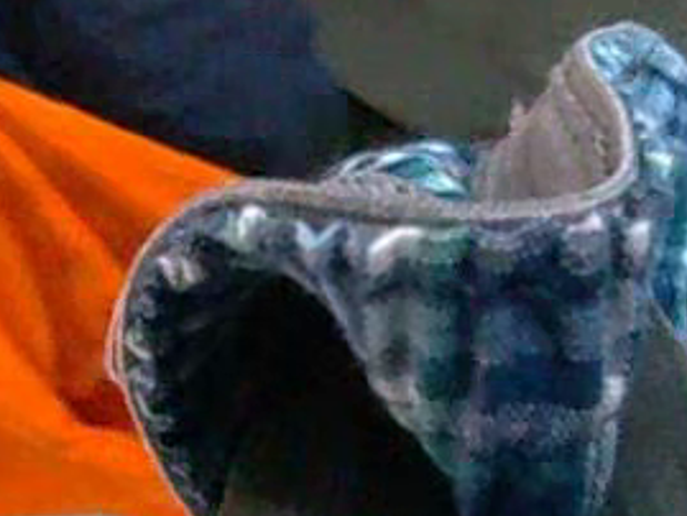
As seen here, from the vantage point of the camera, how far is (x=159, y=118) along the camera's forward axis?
58.1cm

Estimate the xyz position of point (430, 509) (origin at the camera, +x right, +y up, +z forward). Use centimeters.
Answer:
(0.5, -1.5, 6.1)

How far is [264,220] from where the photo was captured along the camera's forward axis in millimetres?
62

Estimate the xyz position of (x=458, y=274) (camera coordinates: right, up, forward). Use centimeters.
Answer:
(0.6, -0.1, 5.6)

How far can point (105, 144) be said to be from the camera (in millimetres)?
531

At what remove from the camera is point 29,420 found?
59.9 cm

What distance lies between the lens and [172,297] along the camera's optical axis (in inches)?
2.67

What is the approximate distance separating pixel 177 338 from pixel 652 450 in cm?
3.1

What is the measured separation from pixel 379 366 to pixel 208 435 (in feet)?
0.067

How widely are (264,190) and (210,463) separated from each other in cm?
2.2

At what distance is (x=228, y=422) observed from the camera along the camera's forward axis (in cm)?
7.4

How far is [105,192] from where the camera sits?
540 mm

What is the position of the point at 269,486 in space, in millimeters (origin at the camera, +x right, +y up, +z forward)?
(-4, -14, 64)

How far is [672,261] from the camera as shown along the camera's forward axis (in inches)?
4.15

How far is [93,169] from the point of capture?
0.529m

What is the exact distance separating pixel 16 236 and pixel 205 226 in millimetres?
522

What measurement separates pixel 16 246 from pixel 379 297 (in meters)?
0.535
